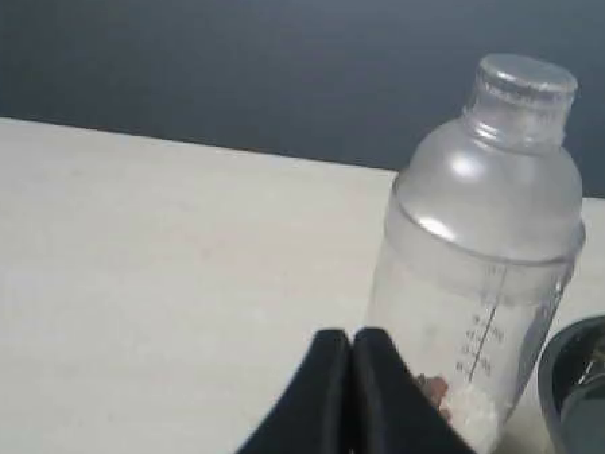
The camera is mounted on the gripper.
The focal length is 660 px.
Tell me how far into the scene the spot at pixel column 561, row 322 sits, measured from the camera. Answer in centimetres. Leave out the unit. 50.8
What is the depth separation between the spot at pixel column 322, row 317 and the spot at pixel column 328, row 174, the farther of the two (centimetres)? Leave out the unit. 20.5
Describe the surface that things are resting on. A plain, pale tabletop
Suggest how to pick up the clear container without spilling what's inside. Grip its sides gently, keep upright
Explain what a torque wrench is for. It tightens nuts and bolts to a set torque so they're neither too loose nor too tight.
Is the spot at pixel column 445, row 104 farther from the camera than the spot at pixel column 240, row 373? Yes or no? yes
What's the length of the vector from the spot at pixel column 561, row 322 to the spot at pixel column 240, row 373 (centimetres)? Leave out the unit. 25.7
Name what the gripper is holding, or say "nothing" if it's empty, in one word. Nothing
